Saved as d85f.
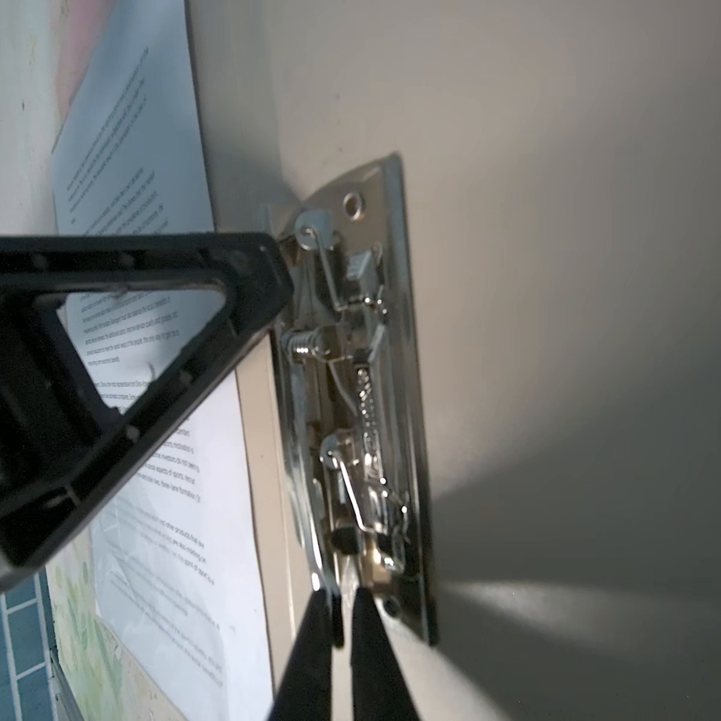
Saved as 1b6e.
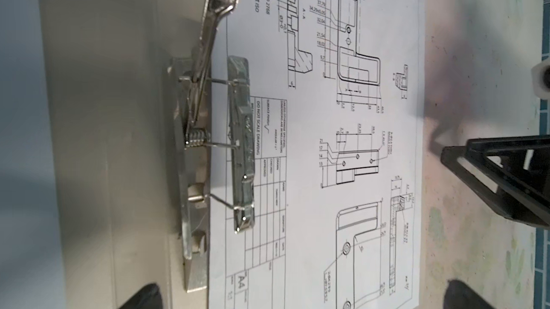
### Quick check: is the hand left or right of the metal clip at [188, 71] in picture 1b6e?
right

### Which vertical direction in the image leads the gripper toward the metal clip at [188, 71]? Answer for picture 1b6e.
up

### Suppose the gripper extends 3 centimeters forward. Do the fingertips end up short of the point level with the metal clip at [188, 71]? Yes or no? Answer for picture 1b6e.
yes

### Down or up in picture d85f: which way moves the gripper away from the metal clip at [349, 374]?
down

